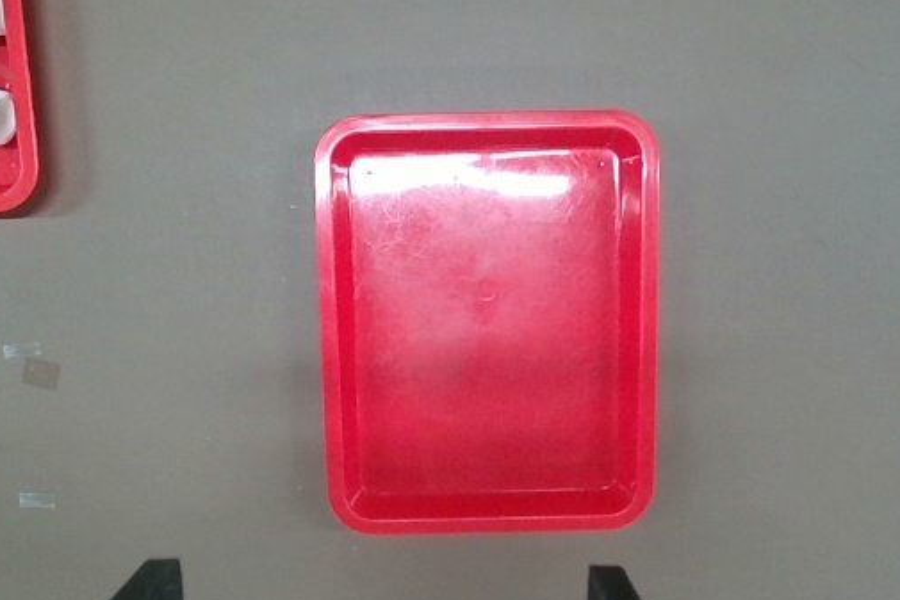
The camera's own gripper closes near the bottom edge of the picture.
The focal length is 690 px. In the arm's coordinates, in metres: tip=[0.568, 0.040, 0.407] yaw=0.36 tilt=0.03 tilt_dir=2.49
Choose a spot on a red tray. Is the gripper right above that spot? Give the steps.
Red tray: pixel (490, 241)
Spot straight below the gripper: (428, 356)
Error right in the image ≈ 0.052 m
Error up in the image ≈ 0.094 m
Image right, in the arm's axes = (cos(yaw), sin(yaw)) = (cos(0.36), sin(0.36)) = (0.936, 0.352)
Image up, in the arm's axes = (-sin(yaw), cos(yaw)) = (-0.352, 0.936)
Move = error right · image right + error up · image up = 0.052 · (0.936, 0.352) + 0.094 · (-0.352, 0.936) = (0.016, 0.106) m
New position = tip + move = (0.568, 0.040) + (0.016, 0.106) = (0.584, 0.146) m
Distance to move = √(0.016² + 0.106²) = 0.107 m
Lined up (within 0.02 m)? 0.107 ≥ 0.02, so no
